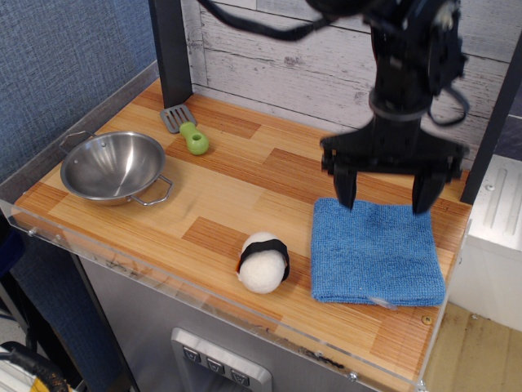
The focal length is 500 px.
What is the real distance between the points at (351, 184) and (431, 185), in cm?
5.8
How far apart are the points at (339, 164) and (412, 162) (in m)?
0.05
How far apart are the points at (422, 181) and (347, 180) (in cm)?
6.0
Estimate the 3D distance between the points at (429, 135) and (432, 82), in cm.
7.5
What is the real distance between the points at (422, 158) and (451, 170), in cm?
2.8
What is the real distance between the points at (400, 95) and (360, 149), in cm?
6.0
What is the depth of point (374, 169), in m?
0.38
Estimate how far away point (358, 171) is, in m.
0.38
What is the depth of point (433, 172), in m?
0.36
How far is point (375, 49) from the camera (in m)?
0.31
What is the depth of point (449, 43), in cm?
28.2
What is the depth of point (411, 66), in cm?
29.1
